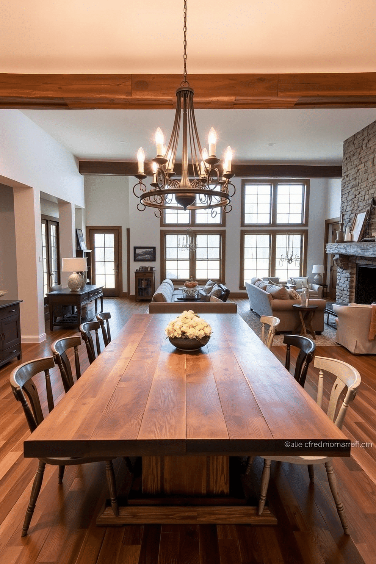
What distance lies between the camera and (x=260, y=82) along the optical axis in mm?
3502

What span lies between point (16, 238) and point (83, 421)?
180 inches

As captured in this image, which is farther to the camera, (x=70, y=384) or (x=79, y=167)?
(x=79, y=167)

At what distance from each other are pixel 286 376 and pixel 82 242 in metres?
7.45

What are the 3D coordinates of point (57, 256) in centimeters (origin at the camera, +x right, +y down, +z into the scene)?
(-298, -58, 761)

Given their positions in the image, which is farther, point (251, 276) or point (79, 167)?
point (251, 276)

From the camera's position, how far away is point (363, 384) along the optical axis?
3.65 metres

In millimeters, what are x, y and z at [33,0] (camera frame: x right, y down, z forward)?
(-1165, -2126, 2527)

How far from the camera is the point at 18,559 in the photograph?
1571 millimetres

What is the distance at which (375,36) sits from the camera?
9.50 ft

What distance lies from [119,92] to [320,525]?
3997 millimetres

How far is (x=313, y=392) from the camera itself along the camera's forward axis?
135 inches

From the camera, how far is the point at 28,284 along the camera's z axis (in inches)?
208

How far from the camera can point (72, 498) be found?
1.96 meters

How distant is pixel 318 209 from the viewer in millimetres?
10148

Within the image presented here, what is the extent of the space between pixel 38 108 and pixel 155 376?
138 inches

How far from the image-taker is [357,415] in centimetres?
297

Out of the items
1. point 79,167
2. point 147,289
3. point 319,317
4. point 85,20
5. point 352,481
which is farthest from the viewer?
point 147,289

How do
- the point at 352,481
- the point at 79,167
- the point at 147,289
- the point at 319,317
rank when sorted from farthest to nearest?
the point at 147,289 → the point at 79,167 → the point at 319,317 → the point at 352,481

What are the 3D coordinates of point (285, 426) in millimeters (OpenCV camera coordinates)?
(391, 579, 1339)

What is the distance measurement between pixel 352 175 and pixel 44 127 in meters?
5.53

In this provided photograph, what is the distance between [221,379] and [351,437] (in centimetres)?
151

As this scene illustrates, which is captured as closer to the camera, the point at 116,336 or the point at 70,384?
the point at 70,384
